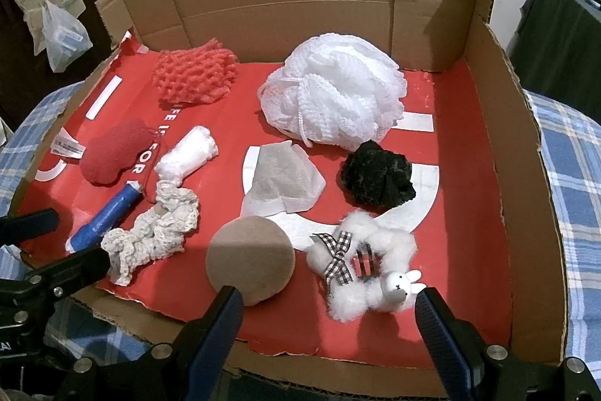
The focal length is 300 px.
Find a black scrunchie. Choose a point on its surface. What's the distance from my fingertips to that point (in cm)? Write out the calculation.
Where the fingertips would meet: at (329, 296), depth ≈ 12.9 cm
Black scrunchie: at (378, 177), depth ≈ 16.1 cm
Forward = object depth − fingertip depth = 16.1 − 12.9 = 3.2 cm
Right of the fingertips ≈ 2.7 cm
Down from the fingertips ≈ -5.7 cm
Total distance = √(forward² + right² + down²) = √(3.2² + 2.7² + (-5.7)²) = 7.1 cm
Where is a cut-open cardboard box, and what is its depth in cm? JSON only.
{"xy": [529, 206], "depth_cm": 11.3}
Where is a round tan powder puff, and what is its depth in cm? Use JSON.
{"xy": [251, 259], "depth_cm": 16.2}
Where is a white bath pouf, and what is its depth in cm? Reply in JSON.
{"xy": [335, 91], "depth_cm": 16.7}
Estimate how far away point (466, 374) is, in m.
0.065
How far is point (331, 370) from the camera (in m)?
0.119
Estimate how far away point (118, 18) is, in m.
0.206
